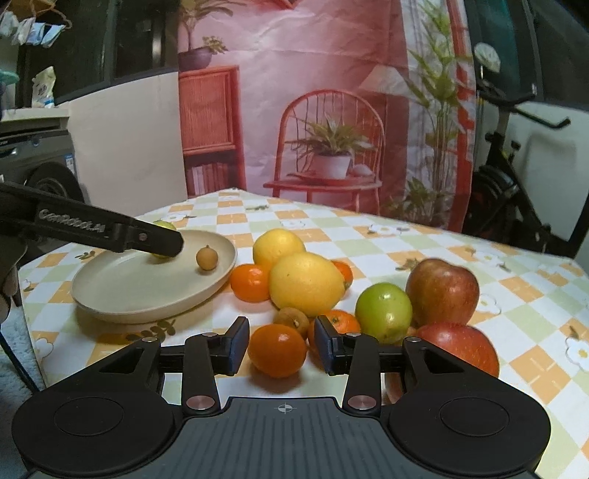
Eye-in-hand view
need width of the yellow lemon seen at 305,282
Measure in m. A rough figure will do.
0.06 m
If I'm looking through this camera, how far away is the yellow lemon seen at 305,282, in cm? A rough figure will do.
21 cm
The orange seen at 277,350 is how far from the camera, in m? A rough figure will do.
0.16 m
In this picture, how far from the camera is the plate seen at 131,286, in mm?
278 mm
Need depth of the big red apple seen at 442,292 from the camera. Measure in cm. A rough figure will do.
18 cm
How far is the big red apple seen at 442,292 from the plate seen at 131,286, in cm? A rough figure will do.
31 cm
